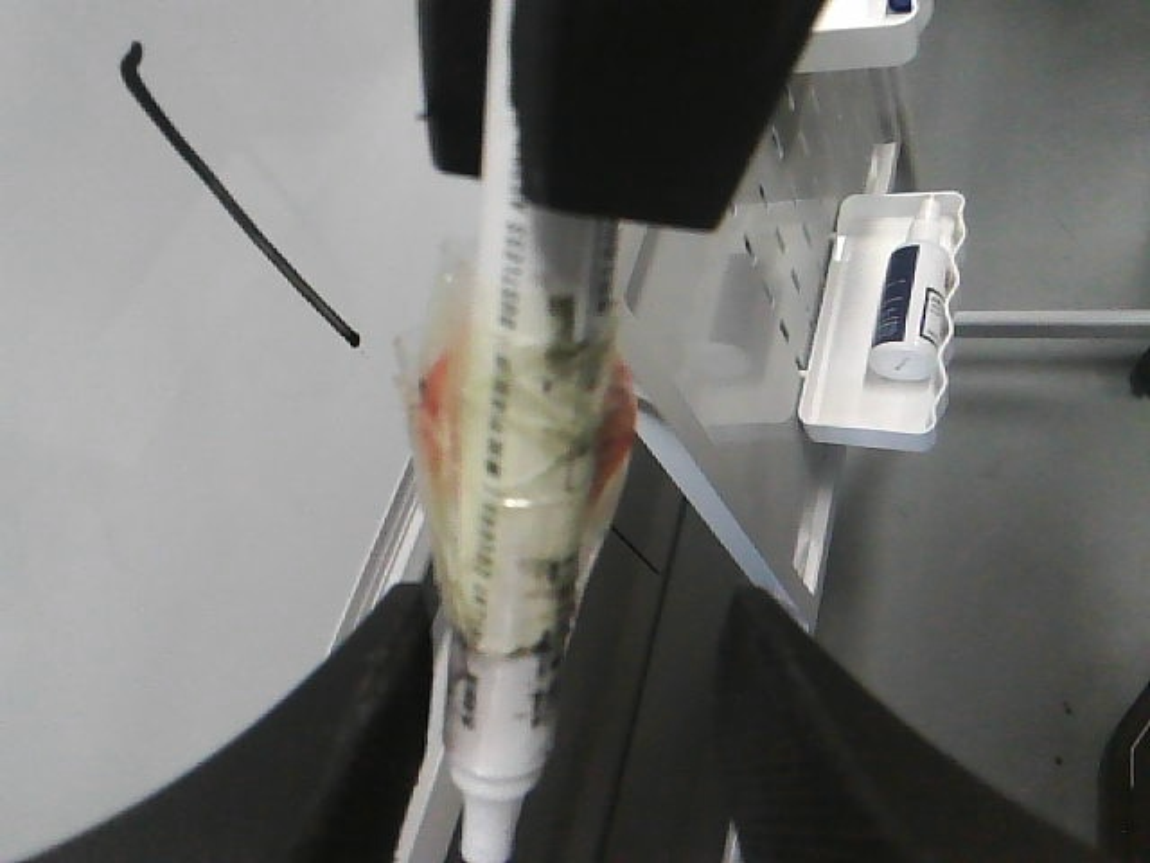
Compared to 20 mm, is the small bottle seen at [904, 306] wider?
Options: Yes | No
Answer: Yes
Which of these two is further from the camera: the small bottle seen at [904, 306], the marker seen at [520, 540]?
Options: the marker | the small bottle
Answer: the small bottle
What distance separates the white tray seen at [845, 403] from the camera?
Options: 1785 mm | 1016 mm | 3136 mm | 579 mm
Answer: 579 mm
